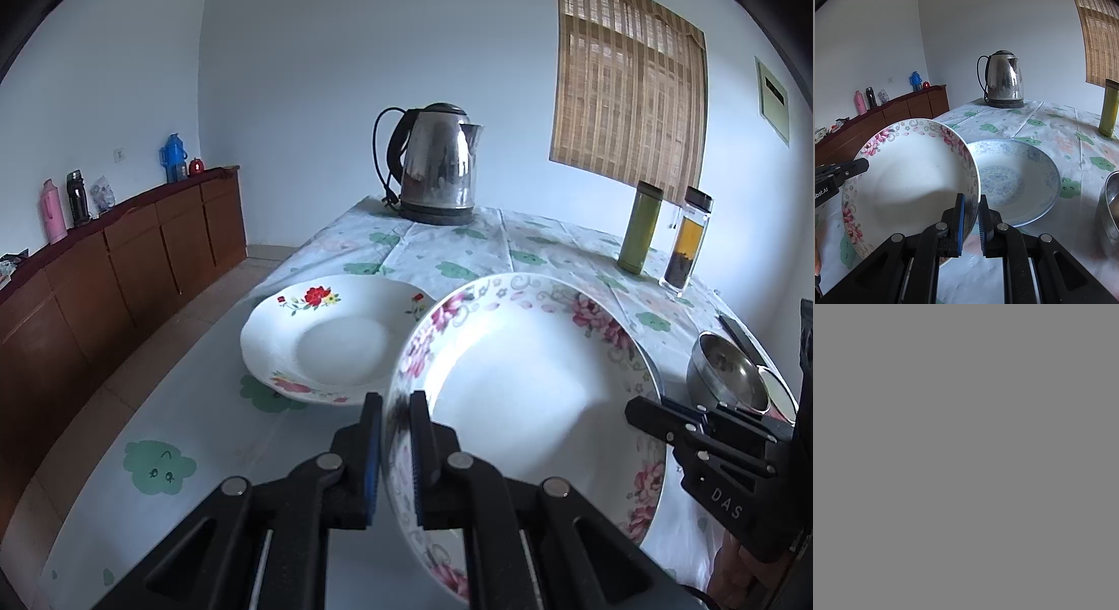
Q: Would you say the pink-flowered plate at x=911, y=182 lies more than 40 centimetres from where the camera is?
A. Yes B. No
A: B
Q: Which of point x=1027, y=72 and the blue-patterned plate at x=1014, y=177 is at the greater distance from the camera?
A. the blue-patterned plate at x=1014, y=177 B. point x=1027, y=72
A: B
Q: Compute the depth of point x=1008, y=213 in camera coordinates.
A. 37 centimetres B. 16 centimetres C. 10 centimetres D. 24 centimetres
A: B
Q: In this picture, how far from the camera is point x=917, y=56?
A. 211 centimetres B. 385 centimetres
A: A
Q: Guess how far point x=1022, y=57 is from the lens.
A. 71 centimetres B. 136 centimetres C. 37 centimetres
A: B
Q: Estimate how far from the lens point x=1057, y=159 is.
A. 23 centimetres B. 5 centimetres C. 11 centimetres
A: A
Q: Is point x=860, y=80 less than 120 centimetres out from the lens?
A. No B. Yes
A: A
